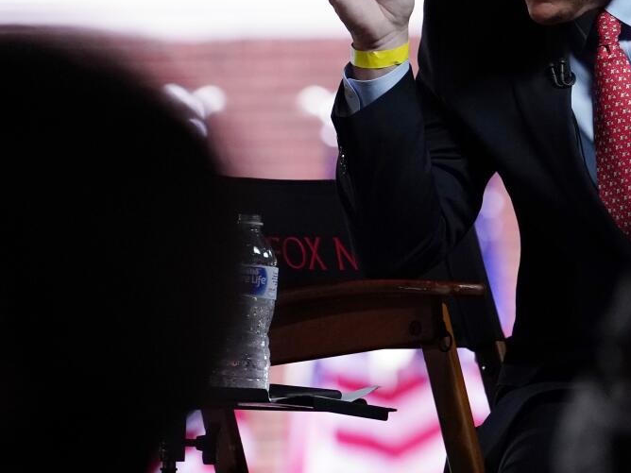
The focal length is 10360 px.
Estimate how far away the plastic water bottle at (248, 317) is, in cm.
1085.6
